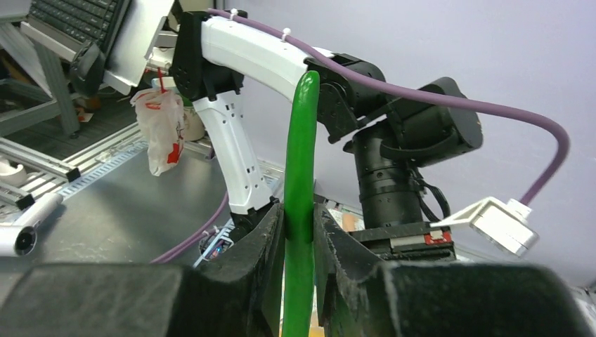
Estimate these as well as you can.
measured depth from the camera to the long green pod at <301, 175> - 0.130 metres
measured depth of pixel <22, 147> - 0.732 metres
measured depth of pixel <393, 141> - 0.294 metres
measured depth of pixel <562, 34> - 0.505 metres
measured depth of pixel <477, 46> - 0.556 metres
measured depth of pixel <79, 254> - 0.555 metres
